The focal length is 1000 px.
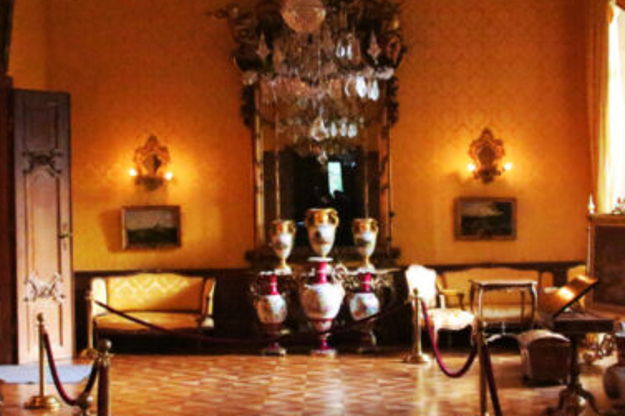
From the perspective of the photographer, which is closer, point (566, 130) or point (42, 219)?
point (42, 219)

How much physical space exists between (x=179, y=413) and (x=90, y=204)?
18.2 ft

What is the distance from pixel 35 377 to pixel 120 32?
17.1ft

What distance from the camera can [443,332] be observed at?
1282cm

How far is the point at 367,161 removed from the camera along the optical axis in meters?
13.4

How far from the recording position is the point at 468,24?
1356 centimetres

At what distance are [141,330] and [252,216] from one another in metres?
2.16

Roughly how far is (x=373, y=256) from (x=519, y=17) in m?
3.84

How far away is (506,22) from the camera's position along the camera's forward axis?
44.4ft

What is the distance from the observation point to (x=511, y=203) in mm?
13473

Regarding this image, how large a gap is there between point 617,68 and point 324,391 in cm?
579

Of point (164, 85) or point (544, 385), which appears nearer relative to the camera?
point (544, 385)

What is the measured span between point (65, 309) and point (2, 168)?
6.22 ft

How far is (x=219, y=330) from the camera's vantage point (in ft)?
43.6

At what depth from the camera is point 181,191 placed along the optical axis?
13.6 meters

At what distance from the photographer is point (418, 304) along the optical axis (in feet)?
37.1

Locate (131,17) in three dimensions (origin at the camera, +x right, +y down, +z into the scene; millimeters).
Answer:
(-2491, -2632, 13736)

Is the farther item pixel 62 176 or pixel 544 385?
pixel 62 176

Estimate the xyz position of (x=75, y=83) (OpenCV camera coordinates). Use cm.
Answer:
(-326, -171, 1373)

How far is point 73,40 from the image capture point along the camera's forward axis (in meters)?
13.7

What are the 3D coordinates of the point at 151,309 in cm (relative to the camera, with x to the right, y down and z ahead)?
(-210, 132, 1314)
